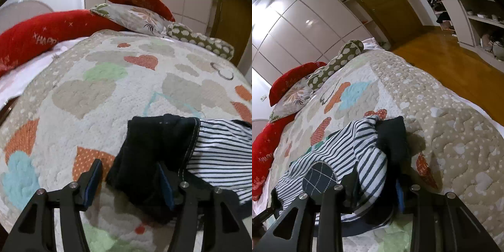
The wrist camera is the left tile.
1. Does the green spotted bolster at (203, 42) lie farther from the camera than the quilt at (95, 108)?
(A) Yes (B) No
A
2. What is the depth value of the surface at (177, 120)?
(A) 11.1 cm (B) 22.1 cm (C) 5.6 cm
A
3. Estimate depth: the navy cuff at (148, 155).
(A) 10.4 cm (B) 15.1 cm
A
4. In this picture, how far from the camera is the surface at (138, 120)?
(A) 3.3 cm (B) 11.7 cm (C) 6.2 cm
B
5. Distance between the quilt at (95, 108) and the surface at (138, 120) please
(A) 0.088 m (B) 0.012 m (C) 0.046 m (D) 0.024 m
A
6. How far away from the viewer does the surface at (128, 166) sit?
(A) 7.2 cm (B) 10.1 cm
B
